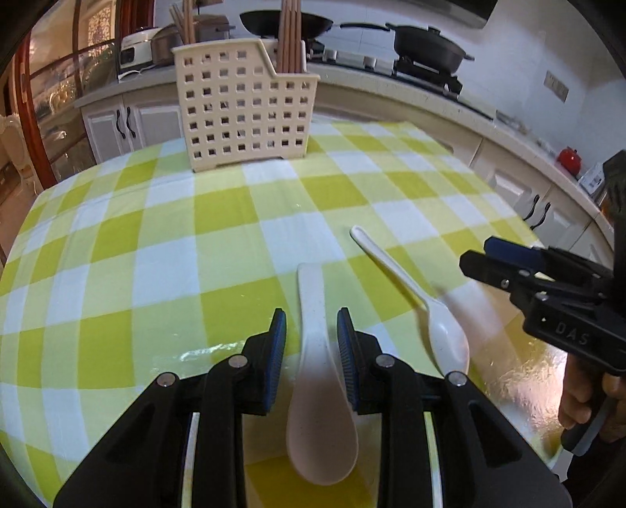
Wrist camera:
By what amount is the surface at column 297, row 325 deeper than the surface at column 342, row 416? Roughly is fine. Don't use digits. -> five centimetres
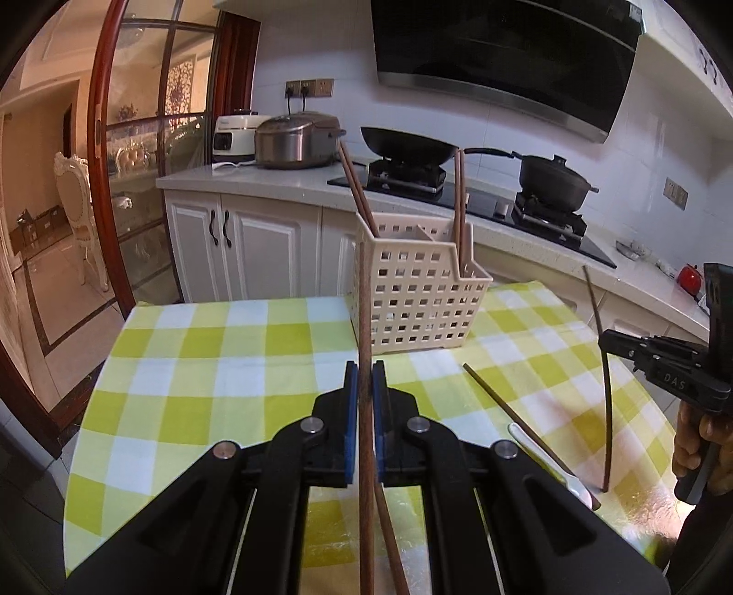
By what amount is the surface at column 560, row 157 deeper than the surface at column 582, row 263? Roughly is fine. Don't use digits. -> fourteen centimetres
